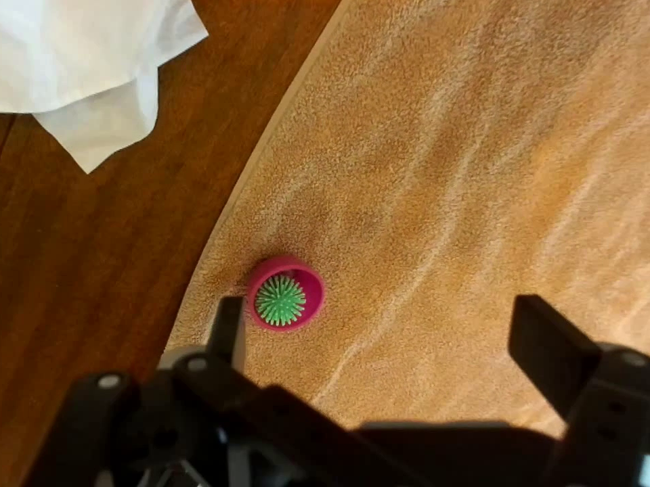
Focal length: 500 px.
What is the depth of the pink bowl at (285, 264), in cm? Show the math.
Real span ≈ 5.9 cm
Opposite edges: (248, 293), (324, 293)
Apparent span = 324 − 248 = 76 px
Distance from the camera = focal length × real span ÷ apparent span = 500 × 5.9 ÷ 76 = 38.8 cm
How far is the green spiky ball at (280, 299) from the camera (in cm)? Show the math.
Real span ≈ 3.7 cm
Opposite edges: (261, 317), (298, 284)
Apparent span = √((298 − 261)² + (317 − 284)²) = 50 px
Distance from the camera = focal length × real span ÷ apparent span = 500 × 3.7 ÷ 50 = 37.0 cm
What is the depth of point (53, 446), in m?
0.089
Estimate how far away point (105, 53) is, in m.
0.258
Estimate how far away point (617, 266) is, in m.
0.512
